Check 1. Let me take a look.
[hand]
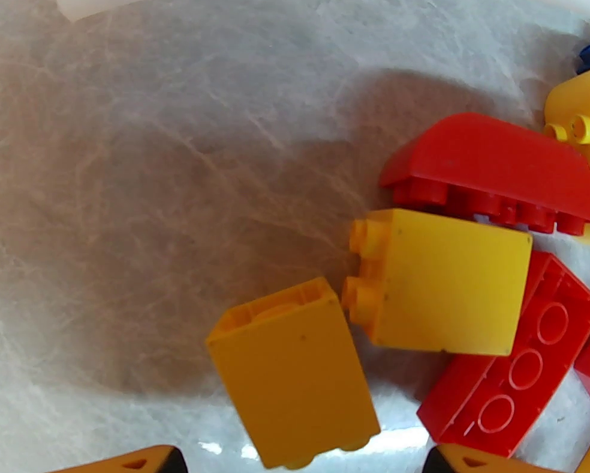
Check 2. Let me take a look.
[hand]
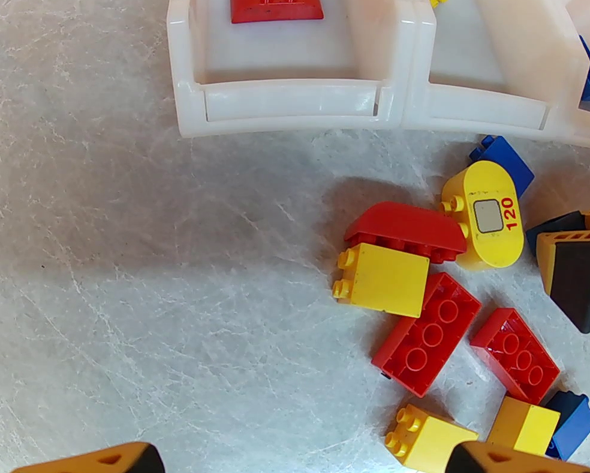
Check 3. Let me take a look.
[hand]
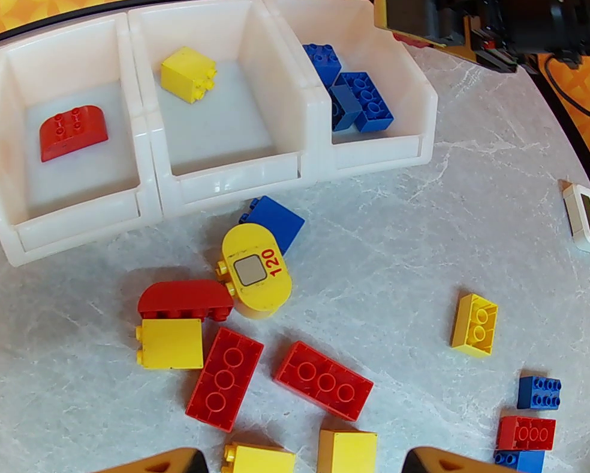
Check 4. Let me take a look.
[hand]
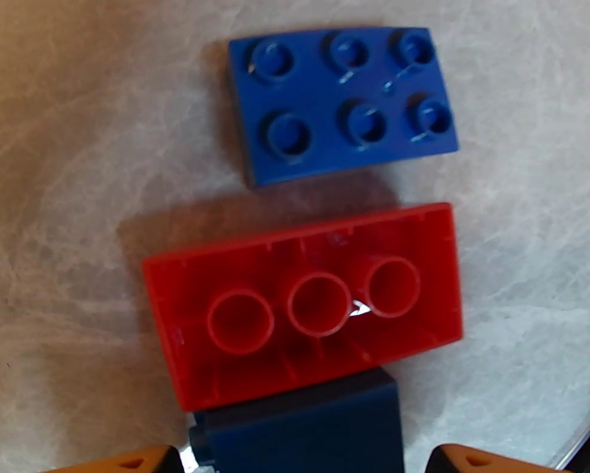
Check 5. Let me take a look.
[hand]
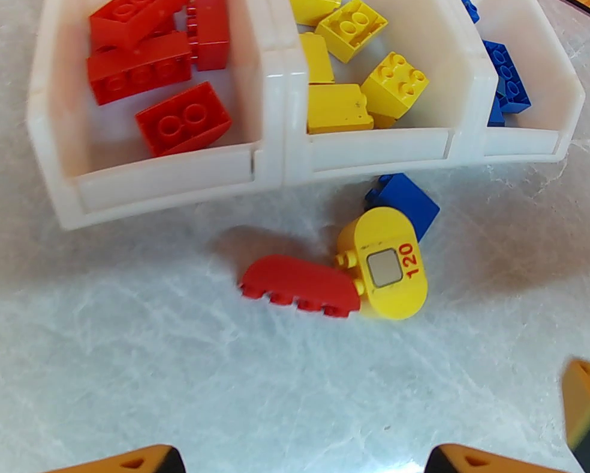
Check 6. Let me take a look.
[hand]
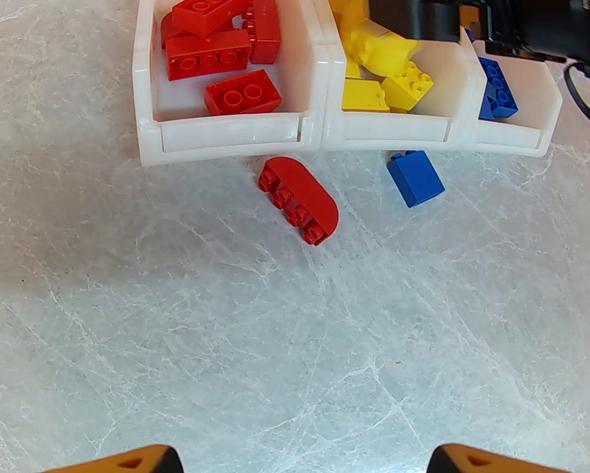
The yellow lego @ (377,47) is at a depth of 0.277 metres.
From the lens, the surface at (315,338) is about 0.269 metres away.
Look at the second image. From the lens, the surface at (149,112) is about 0.233 metres away.
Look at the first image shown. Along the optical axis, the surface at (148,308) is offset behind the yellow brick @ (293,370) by 0.030 metres.
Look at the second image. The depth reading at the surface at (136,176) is 0.226 metres.
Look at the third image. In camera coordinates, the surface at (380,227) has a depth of 0.346 metres.
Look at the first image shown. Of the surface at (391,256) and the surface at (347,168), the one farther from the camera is the surface at (347,168).
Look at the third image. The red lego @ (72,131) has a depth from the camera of 0.285 metres.
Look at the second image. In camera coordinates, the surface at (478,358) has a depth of 0.229 metres.
